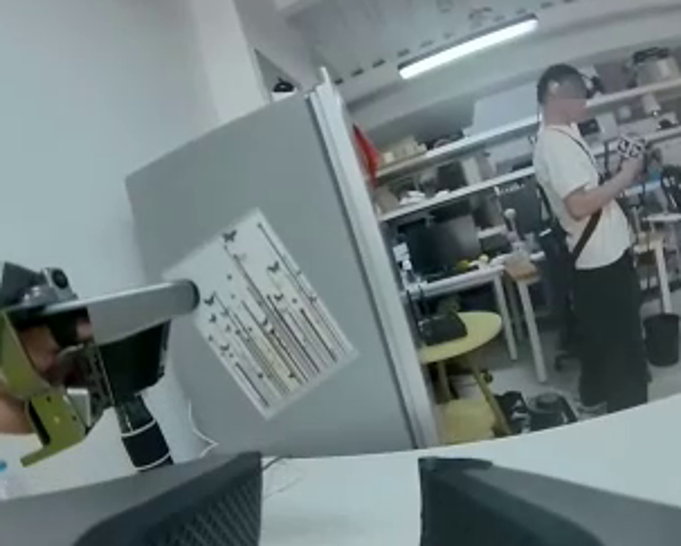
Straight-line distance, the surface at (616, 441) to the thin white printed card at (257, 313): 56.9 cm.
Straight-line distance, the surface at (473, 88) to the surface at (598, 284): 283.3 cm.
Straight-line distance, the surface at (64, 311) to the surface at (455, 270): 285.0 cm.
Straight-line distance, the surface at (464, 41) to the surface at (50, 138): 273.7 cm.
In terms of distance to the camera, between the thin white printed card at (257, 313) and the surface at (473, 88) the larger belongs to the surface at (473, 88).
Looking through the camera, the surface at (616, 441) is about 40.6 cm away.
